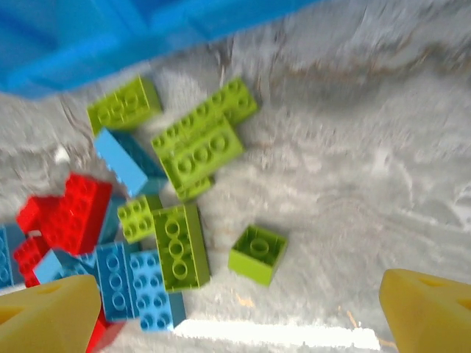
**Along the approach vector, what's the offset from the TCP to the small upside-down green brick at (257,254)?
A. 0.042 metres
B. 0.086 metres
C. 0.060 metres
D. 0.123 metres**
B

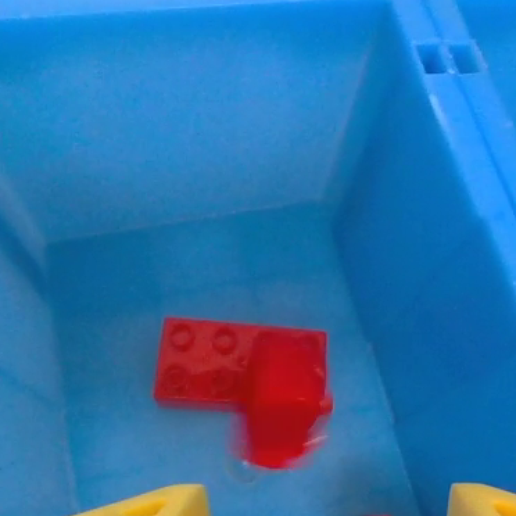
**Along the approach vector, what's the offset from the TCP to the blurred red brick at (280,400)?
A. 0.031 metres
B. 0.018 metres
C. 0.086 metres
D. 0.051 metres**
C

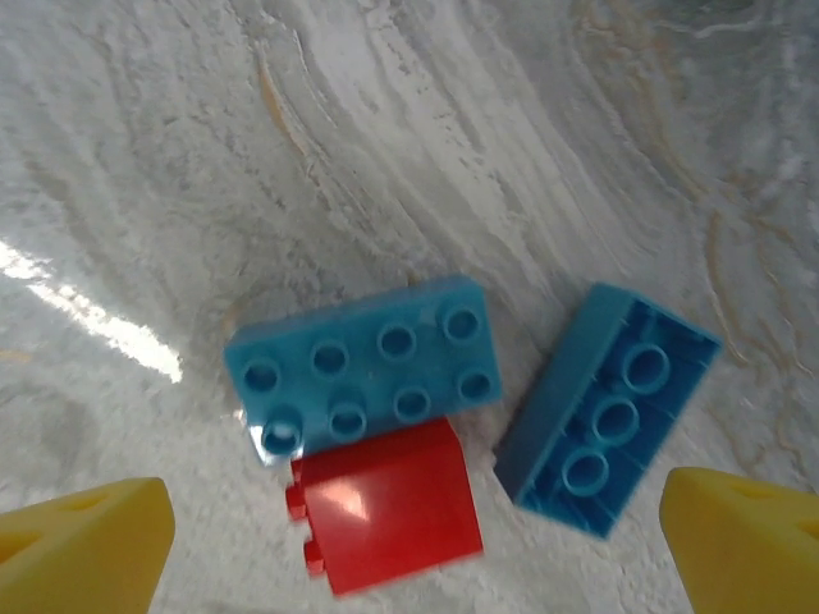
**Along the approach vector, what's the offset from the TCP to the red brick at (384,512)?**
0.016 metres

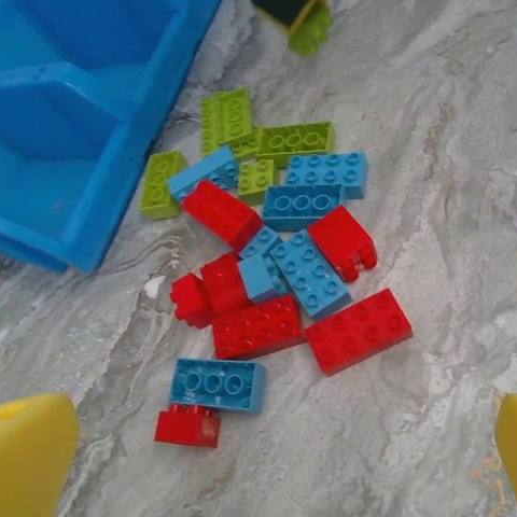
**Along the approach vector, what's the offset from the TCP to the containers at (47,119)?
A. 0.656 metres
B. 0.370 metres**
B

